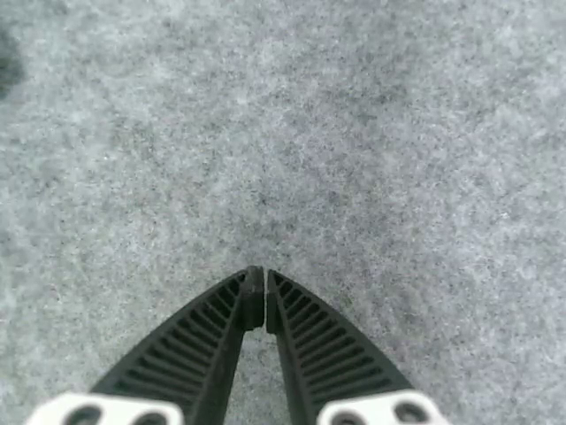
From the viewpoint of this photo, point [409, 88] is 145 mm away.
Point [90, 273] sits 138 mm from the camera.
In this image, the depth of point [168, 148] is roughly 143 mm.
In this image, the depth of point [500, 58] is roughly 146 mm.
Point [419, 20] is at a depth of 148 mm.
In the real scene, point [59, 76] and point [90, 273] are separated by 72 mm, point to point.
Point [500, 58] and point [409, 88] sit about 35 mm from each other.
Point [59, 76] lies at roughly 146 mm from the camera.
